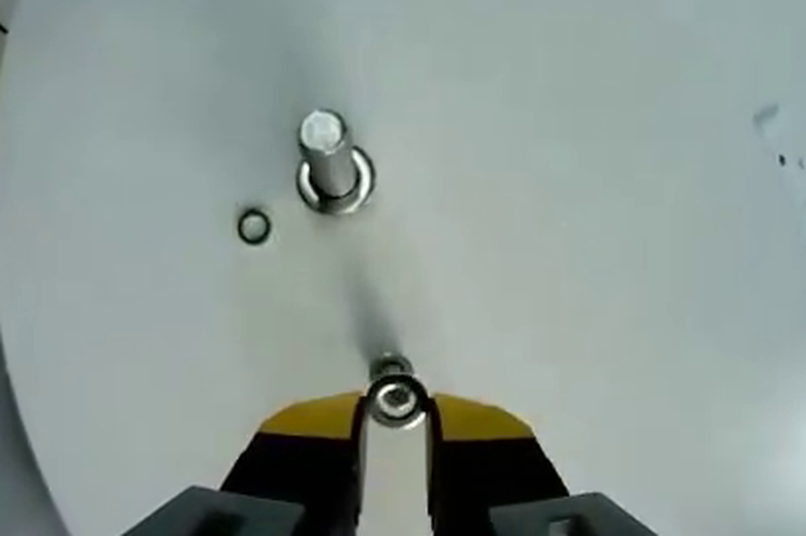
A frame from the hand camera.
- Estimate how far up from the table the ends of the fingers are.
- 6.1 centimeters.
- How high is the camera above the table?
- 19.8 centimeters.
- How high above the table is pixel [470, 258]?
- 0.0 centimeters.
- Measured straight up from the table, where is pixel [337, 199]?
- 1.8 centimeters.
